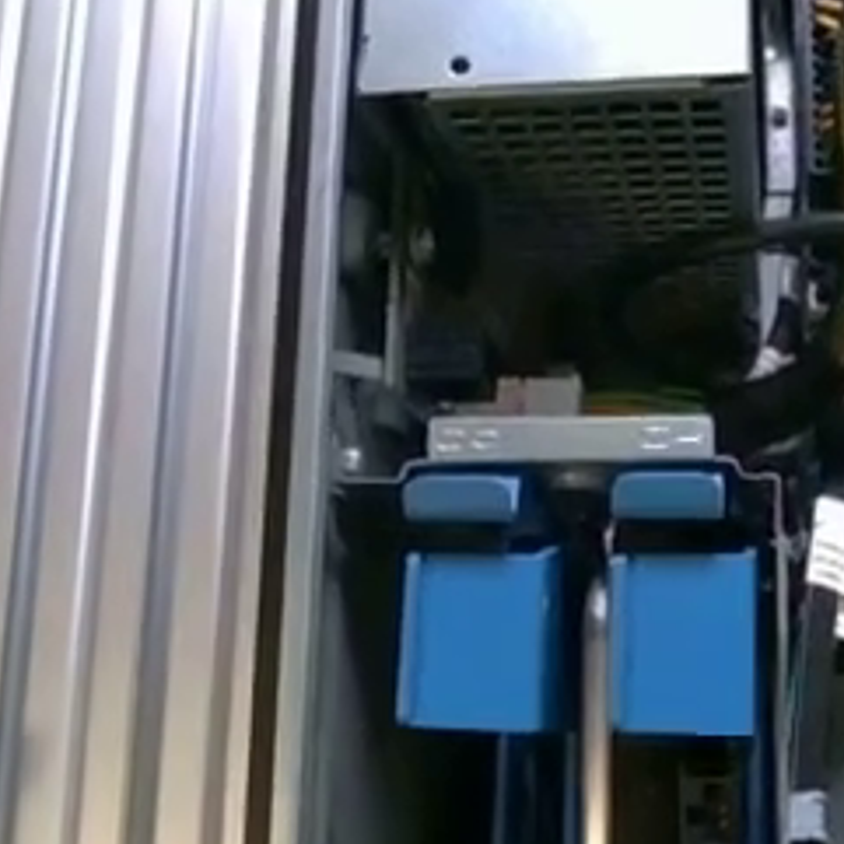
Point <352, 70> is seventeen centimetres above the tabletop.
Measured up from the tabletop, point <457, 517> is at sixteen centimetres.
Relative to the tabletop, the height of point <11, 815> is zero centimetres.
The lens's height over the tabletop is thirty-seven centimetres.
